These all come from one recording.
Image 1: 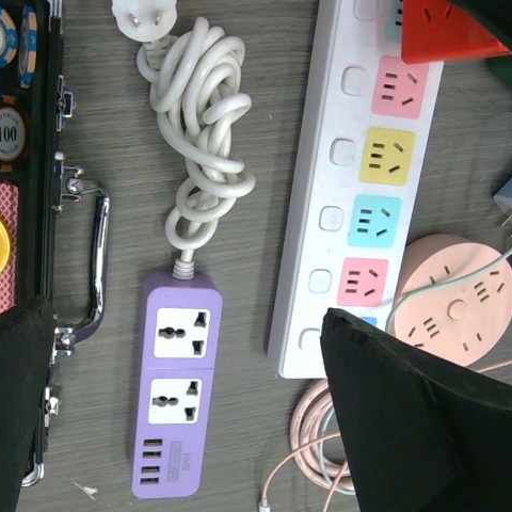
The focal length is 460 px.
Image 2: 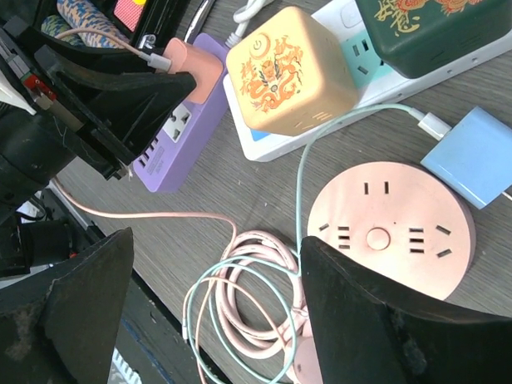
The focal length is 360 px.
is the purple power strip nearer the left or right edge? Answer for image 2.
left
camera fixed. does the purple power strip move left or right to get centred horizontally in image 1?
right
